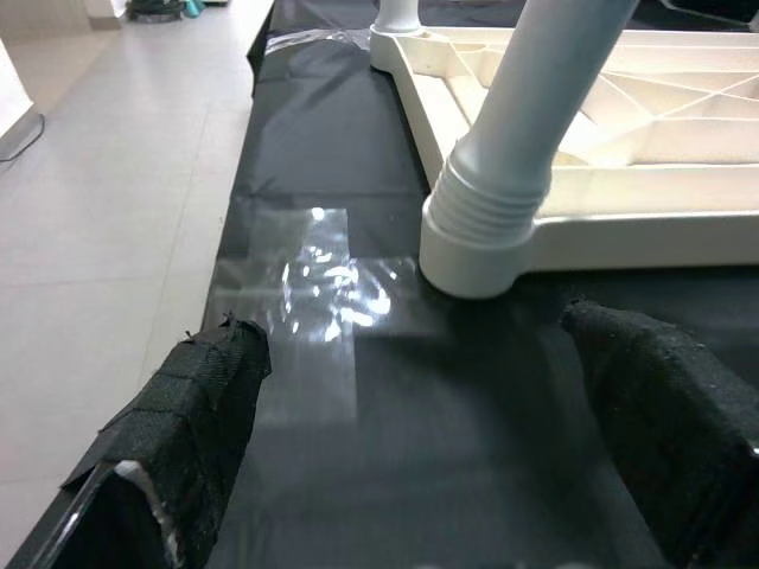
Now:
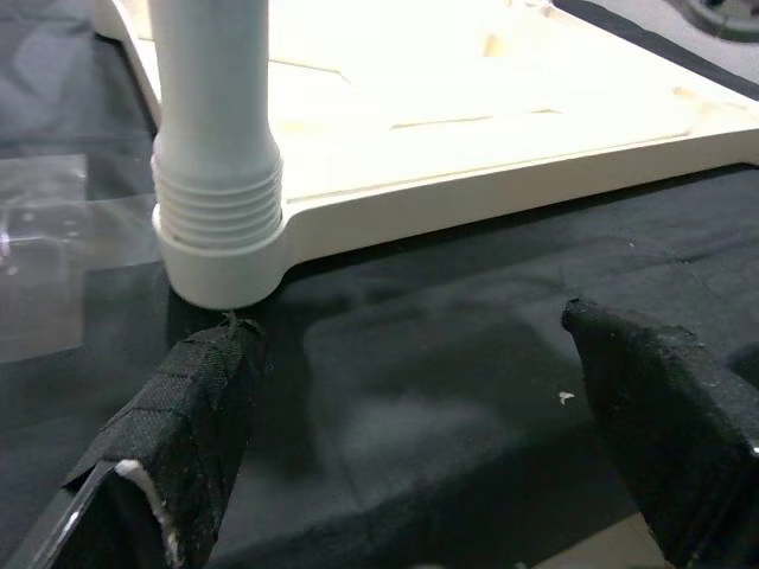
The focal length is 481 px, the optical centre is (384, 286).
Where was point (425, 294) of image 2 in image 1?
hidden
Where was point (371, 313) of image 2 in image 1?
hidden
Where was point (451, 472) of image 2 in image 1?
out of view
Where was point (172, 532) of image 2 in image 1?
on the gripper
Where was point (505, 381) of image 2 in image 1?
out of view
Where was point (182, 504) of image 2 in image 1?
on the gripper
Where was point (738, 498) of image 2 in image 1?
on the gripper
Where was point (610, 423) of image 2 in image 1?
on the gripper
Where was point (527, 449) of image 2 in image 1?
out of view
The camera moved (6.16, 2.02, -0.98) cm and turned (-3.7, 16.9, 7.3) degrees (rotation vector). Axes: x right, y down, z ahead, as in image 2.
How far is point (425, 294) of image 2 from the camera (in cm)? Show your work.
Same point in image 1: hidden, so can't triangulate
Estimated depth ≈ 23.3 cm
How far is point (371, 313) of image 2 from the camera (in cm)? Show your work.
Same point in image 1: hidden, so can't triangulate
Estimated depth ≈ 22.0 cm
